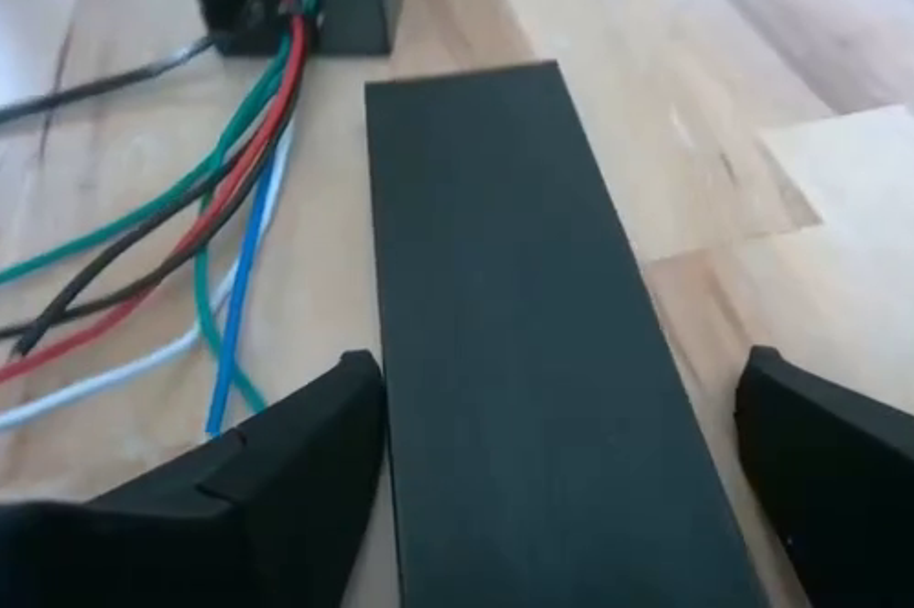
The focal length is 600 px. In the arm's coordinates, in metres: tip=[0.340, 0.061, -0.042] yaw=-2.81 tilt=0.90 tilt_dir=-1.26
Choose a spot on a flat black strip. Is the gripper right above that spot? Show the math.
Flat black strip: at (513, 297)
Spot straight below the gripper: (570, 381)
Offset right in the image ≈ -0.010 m
Offset up in the image ≈ 0.010 m
Image right, in the arm's axes = (cos(yaw), sin(yaw)) = (cos(-2.81), sin(-2.81)) = (-0.946, -0.326)
Image up, in the arm's axes = (-sin(yaw), cos(yaw)) = (0.326, -0.946)
Move = offset right × image right + offset up × image up = -0.010 × (-0.946, -0.326) + 0.010 × (0.326, -0.946) = (0.013, -0.006) m
Target = tip + move = (0.340, 0.061) + (0.013, -0.006) = (0.353, 0.055) m
Distance to move = √(0.013² + (-0.006)²) = 0.014 m
Lined up (within 0.02 m)? 0.014 < 0.02, so yes
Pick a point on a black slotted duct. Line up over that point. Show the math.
Black slotted duct: at (359, 4)
Spot straight below the gripper: (570, 381)
Offset right in the image ≈ -0.048 m
Offset up in the image ≈ 0.092 m
Image right, in the arm's axes = (cos(yaw), sin(yaw)) = (cos(-2.81), sin(-2.81)) = (-0.946, -0.326)
Image up, in the arm's axes = (-sin(yaw), cos(yaw)) = (0.326, -0.946)
Move = offset right × image right + offset up × image up = -0.048 × (-0.946, -0.326) + 0.092 × (0.326, -0.946) = (0.075, -0.071) m
Target = tip + move = (0.340, 0.061) + (0.075, -0.071) = (0.415, -0.010) m
Distance to move = √(0.075² + (-0.071)²) = 0.103 m
Lined up already (within 0.02 m)? 0.103 ≥ 0.02, so no
